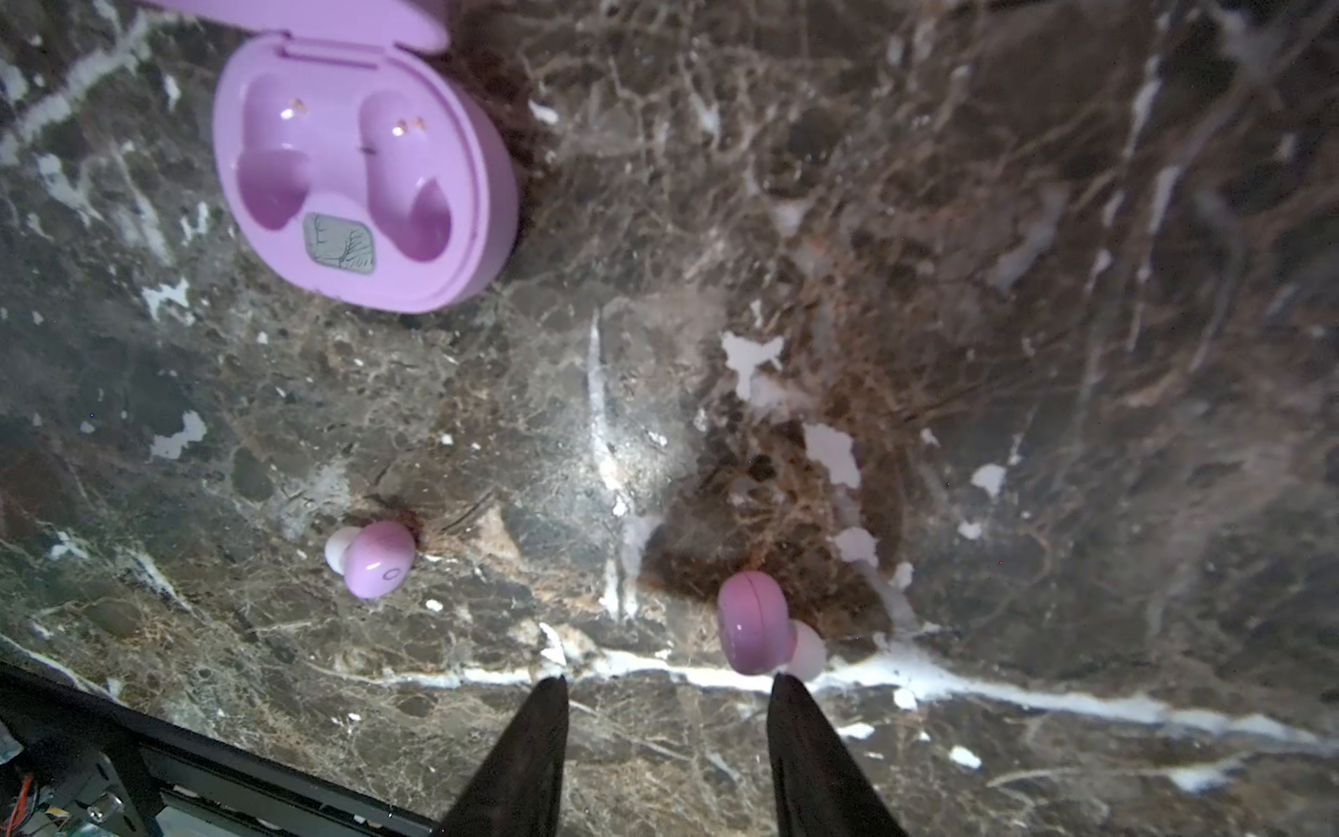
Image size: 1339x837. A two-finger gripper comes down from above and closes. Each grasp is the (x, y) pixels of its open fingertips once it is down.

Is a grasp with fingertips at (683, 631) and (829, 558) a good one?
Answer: Yes

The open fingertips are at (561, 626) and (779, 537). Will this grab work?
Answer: No

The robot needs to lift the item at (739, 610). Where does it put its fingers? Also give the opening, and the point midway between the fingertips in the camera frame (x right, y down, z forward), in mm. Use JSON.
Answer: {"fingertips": [[697, 649], [848, 589]], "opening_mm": 39, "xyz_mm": [23, 40, 107]}

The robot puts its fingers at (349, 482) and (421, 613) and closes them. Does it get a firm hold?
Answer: Yes

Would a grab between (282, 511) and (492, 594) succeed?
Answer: Yes

